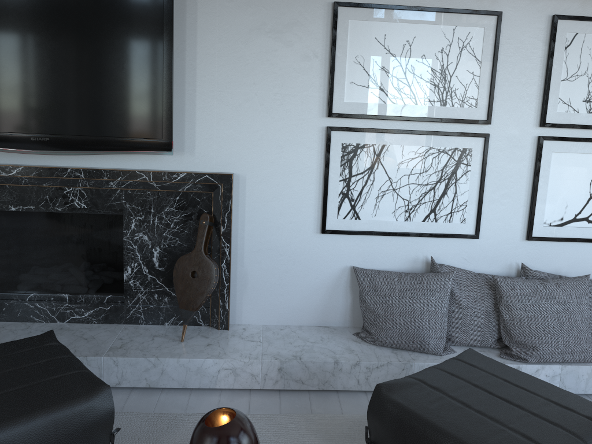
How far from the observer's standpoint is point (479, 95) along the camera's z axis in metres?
2.44

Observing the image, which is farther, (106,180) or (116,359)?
(106,180)

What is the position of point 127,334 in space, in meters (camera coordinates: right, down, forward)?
(-0.79, 0.62, 2.40)

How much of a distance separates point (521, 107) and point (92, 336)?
90.7 inches

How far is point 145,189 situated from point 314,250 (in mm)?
860

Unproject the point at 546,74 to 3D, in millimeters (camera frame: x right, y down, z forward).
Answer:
(1199, -607, 2457)

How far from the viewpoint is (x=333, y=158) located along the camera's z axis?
246 cm

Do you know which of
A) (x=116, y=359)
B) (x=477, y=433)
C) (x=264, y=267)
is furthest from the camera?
(x=264, y=267)

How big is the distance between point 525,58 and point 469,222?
2.71 ft

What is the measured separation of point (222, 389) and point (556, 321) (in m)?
1.52

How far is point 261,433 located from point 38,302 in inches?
51.4

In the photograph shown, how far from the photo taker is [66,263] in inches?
98.4

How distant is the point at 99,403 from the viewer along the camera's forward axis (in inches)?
59.2

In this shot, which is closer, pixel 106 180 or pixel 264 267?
pixel 106 180

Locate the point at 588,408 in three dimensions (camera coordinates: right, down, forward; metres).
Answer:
(0.87, 0.62, 1.53)

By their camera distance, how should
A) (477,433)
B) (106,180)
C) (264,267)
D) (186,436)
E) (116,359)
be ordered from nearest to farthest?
(477,433) < (186,436) < (116,359) < (106,180) < (264,267)

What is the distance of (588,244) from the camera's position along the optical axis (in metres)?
2.61

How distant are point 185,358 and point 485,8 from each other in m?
2.09

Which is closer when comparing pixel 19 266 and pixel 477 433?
pixel 477 433

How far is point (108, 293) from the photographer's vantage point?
8.31 feet

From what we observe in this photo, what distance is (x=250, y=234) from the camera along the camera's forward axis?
8.24ft

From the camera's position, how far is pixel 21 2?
2179mm

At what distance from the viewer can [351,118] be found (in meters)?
2.44
